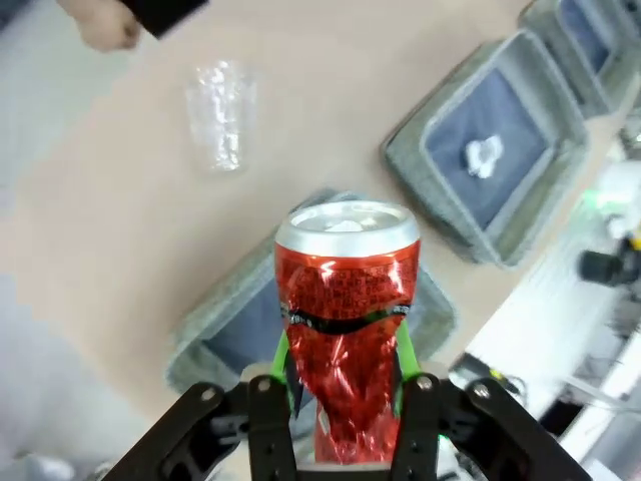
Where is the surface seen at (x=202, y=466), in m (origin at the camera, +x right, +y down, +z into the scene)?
(-0.037, 0.067, 0.092)

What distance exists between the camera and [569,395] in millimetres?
810

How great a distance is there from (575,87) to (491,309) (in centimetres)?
40.8

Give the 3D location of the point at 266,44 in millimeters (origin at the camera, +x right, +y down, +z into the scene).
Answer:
(-70, -245, 391)

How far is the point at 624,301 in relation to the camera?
83.4 centimetres

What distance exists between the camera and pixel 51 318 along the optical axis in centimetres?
36.7

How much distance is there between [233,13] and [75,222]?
0.32 m

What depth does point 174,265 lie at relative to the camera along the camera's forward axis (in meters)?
0.40

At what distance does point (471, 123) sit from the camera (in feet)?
1.51

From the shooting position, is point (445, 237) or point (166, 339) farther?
point (445, 237)

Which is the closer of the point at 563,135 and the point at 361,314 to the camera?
the point at 361,314

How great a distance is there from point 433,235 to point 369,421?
1.231ft

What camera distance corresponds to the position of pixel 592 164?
21.27 inches

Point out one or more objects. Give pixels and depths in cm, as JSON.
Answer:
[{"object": "dented red can", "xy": [346, 301], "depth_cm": 11.4}]

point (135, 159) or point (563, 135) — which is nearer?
point (135, 159)

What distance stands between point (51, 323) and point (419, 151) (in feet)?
1.61

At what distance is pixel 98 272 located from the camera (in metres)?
0.38

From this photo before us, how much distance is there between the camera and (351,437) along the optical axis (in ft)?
0.42
